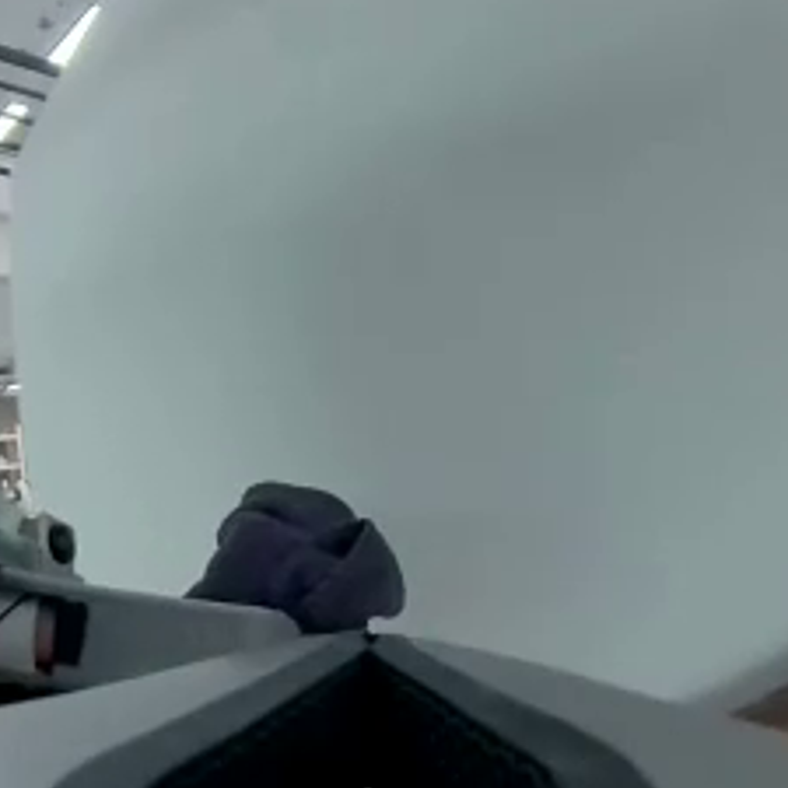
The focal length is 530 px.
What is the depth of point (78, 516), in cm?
69.0
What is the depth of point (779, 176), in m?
0.252
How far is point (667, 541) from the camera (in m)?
0.298
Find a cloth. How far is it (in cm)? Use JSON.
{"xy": [299, 555], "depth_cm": 17.6}
